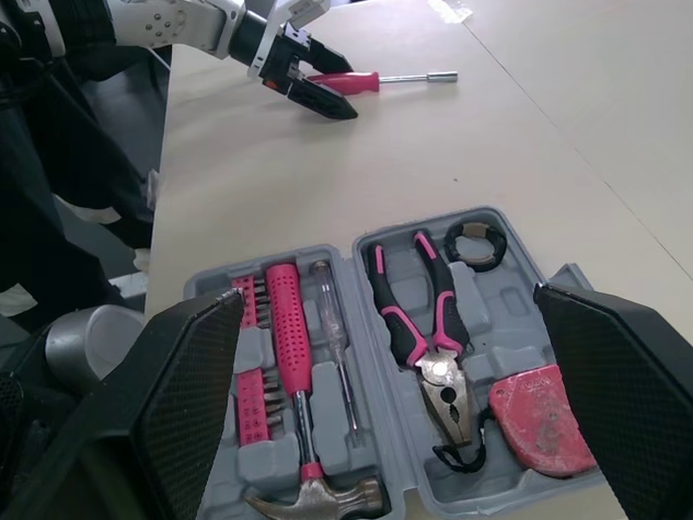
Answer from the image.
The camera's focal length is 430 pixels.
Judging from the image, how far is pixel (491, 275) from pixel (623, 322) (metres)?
I get 0.236 metres.

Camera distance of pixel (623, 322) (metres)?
Approximately 0.070 metres.

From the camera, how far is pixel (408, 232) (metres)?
The camera is 0.324 metres from pixel (408, 232).

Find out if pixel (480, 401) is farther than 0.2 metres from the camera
Yes.

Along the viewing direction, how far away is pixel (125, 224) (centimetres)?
It's about 108.0 centimetres away.

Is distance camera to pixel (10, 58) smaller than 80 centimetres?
Yes.

